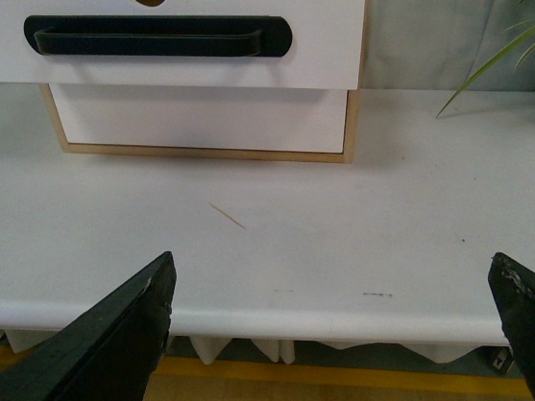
Prompt: Give the distance from the end effector fingertips to the drawer @ (322, 11). (in inches)
Response: 8.8

Prompt: Give the distance from the end effector fingertips to the black bar handle @ (63, 35). (in inches)
Response: 11.1

